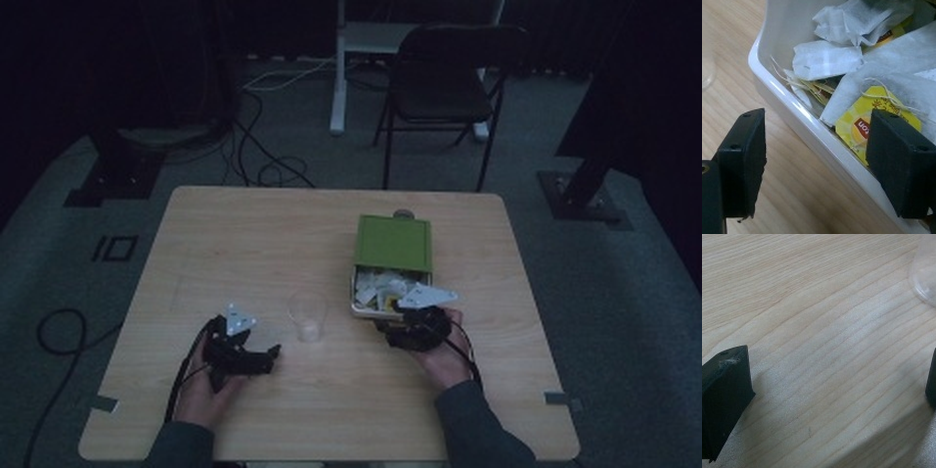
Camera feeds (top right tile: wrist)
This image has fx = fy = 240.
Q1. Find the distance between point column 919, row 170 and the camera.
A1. 7.3 centimetres

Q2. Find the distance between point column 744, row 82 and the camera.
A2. 19.5 centimetres

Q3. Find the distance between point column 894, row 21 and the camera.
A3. 15.3 centimetres

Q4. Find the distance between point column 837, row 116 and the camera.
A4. 12.7 centimetres

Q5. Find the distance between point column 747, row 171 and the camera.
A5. 7.2 centimetres

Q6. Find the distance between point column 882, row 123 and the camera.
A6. 9.0 centimetres

